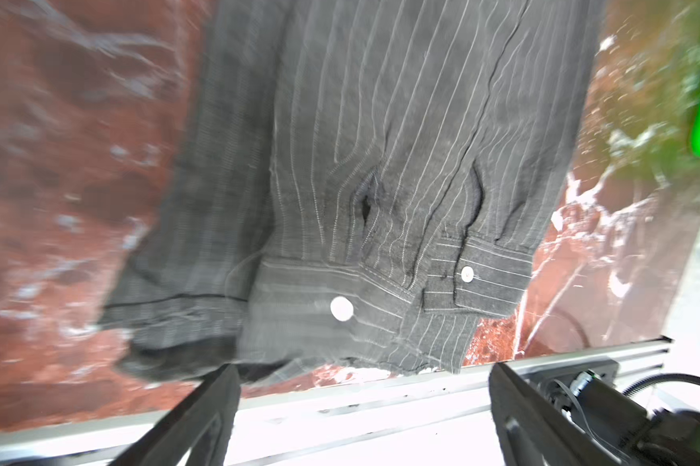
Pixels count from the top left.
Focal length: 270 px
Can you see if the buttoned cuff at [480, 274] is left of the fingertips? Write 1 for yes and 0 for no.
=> 0
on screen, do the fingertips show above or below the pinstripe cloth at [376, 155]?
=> Below
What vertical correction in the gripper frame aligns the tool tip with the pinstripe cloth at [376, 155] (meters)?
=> 0.051 m up
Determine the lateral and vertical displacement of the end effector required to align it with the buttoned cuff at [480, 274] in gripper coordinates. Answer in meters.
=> 0.096 m right / 0.040 m down
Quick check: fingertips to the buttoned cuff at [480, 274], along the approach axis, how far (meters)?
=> Around 0.113 m
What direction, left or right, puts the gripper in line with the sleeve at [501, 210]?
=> Right
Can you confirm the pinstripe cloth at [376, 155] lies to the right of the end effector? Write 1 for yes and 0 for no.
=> 1
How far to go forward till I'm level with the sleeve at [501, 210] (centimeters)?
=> Around 13.5 cm
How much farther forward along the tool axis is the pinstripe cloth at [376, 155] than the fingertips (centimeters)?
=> Around 10.2 cm
